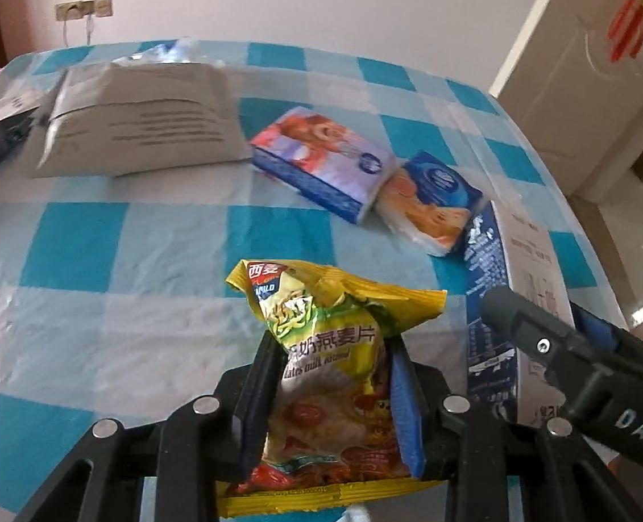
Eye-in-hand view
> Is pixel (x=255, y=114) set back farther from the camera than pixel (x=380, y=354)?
Yes
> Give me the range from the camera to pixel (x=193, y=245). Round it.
6 inches
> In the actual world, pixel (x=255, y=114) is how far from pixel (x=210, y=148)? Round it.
2 inches
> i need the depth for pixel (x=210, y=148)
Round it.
8 inches
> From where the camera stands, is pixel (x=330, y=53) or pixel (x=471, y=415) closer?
Pixel (x=471, y=415)
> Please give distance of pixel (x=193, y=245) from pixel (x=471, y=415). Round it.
6 inches
